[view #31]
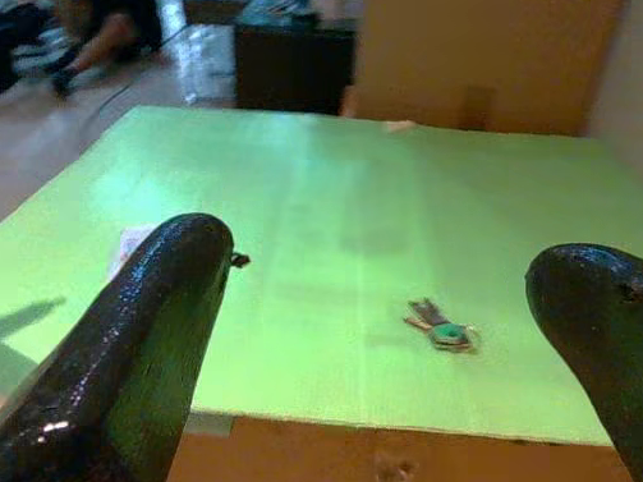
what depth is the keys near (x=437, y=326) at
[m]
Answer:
0.35 m
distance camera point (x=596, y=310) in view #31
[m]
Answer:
0.08 m
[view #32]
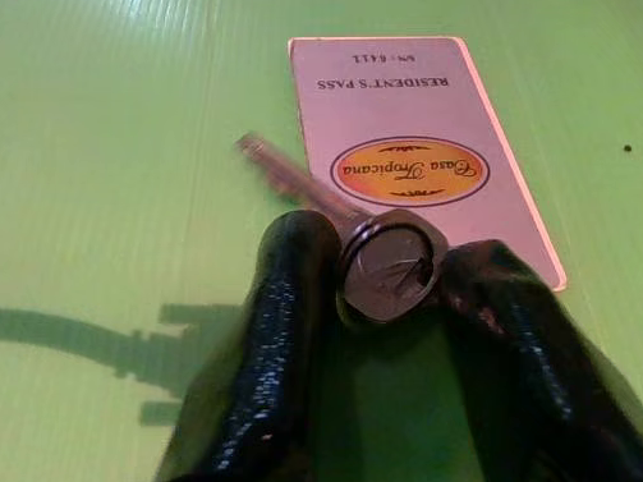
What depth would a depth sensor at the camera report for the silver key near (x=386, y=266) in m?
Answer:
0.10 m
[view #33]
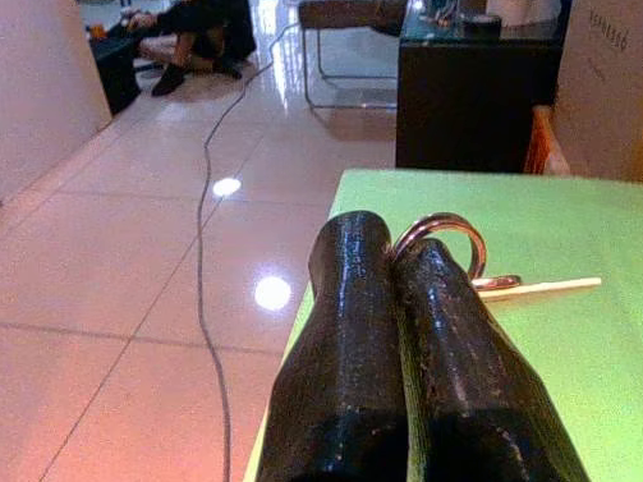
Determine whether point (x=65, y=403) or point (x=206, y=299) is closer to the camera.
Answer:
point (x=65, y=403)
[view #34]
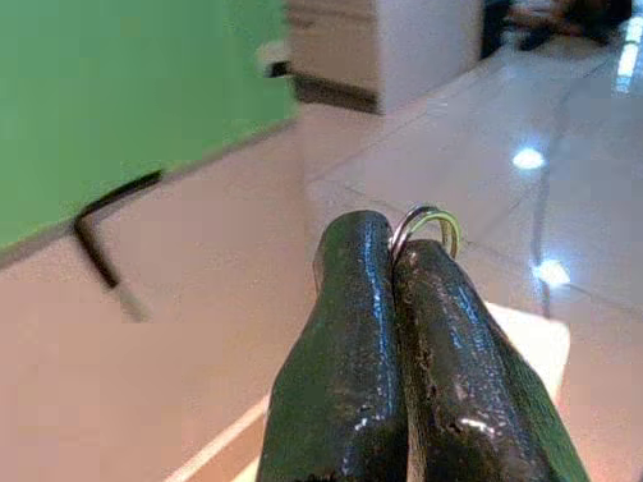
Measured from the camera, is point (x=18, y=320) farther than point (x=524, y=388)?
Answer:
yes
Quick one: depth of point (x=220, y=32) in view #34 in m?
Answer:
0.51 m
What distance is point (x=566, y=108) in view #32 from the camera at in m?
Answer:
0.13 m
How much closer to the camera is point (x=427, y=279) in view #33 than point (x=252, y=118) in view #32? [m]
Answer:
0.05 m
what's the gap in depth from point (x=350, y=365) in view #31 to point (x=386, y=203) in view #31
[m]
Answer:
0.17 m
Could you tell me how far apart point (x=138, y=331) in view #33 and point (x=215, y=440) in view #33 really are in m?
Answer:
0.29 m
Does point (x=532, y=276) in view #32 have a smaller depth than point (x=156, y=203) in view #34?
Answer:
yes
